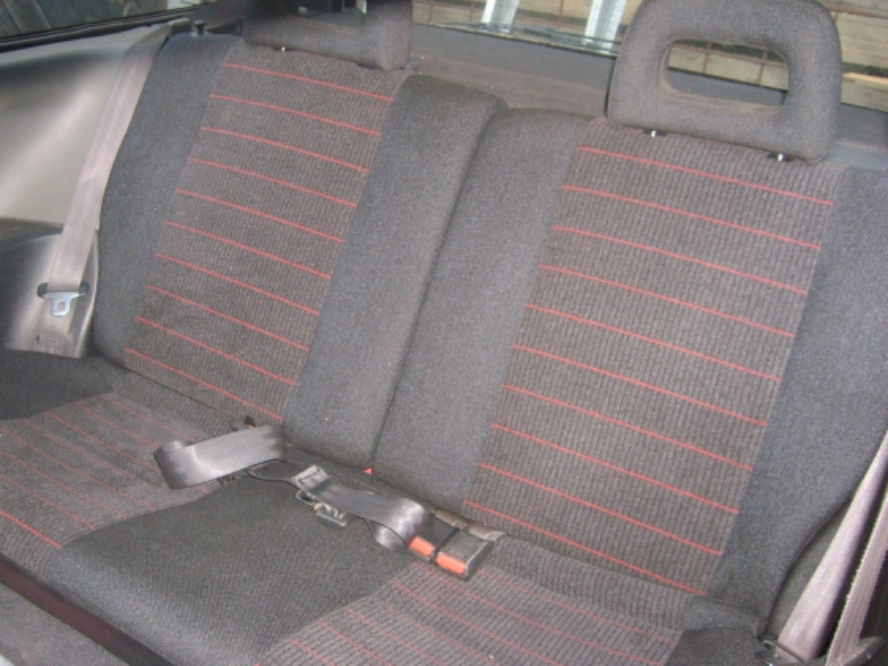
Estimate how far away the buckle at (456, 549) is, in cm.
123.2
